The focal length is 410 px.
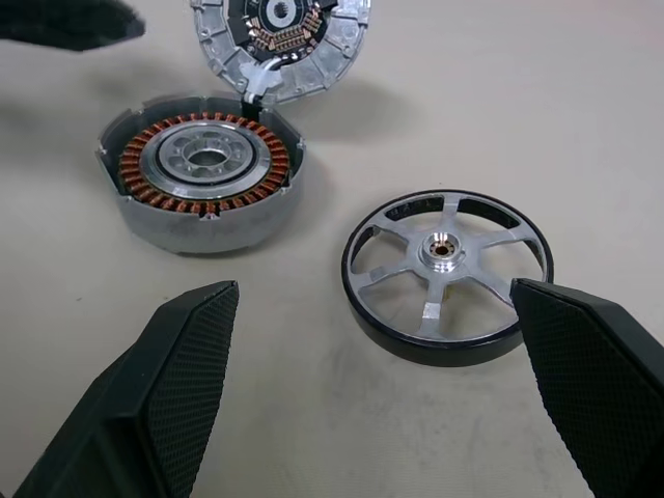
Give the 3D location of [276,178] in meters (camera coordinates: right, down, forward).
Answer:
(-0.023, -0.032, 0.186)

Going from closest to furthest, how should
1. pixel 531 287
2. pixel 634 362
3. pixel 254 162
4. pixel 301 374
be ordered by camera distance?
pixel 634 362, pixel 531 287, pixel 301 374, pixel 254 162

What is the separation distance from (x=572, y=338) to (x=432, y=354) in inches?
3.04

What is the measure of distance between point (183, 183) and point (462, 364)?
0.453 ft

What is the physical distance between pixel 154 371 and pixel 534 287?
0.081 meters

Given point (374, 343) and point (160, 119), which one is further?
point (160, 119)

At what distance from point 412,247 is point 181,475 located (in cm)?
12.5

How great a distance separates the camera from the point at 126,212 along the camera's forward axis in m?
0.166

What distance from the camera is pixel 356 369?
0.154m

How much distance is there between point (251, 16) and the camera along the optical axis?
0.679ft

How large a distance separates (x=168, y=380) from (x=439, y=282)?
0.118 meters

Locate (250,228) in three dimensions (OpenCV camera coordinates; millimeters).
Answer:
(-33, -9, 175)

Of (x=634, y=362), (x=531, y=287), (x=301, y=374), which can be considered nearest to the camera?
(x=634, y=362)

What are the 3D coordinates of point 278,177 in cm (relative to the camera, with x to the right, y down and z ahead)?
(-2.2, -3.3, 18.7)

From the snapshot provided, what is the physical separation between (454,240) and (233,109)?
0.134 meters

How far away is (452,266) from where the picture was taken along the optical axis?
161 millimetres

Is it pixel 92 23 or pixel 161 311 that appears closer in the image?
pixel 161 311

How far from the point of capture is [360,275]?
0.168 metres

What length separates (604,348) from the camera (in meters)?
0.068

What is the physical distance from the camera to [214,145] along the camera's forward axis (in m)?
0.195

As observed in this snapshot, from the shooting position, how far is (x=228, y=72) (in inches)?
8.40

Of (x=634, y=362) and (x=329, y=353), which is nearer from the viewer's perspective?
(x=634, y=362)

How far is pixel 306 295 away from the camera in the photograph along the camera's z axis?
173mm
